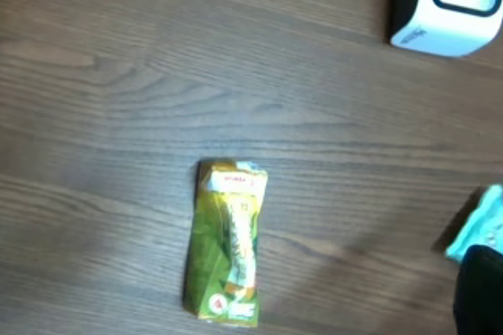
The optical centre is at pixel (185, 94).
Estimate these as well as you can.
With axes x forward, y right, z up, give the vector in cm that goes from the camera to the wipes packet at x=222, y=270. (41.9, 3.1, -14.7)
